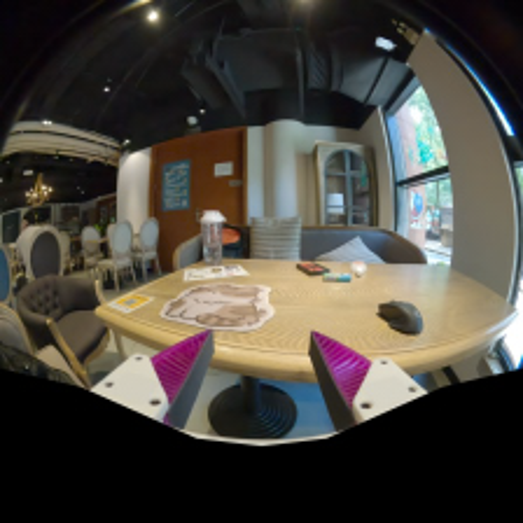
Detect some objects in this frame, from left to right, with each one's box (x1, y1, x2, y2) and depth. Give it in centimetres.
- white dining chair: [82, 226, 103, 276]; 269.4 cm
- white dining chair: [96, 219, 135, 290]; 242.3 cm
- yellow and white card: [110, 294, 152, 313]; 42.8 cm
- white dining chair: [133, 217, 161, 280]; 303.9 cm
- brown and white placemat: [161, 283, 273, 332]; 43.1 cm
- white printed paper: [184, 264, 247, 280]; 75.5 cm
- clear plastic cup: [201, 210, 226, 266]; 77.8 cm
- white printed paper: [215, 161, 233, 177]; 303.1 cm
- striped cushion: [250, 217, 301, 259]; 168.8 cm
- striped cushion: [315, 236, 385, 264]; 149.8 cm
- small white round object: [350, 262, 367, 278]; 64.0 cm
- black computer mouse: [378, 301, 423, 334]; 29.5 cm

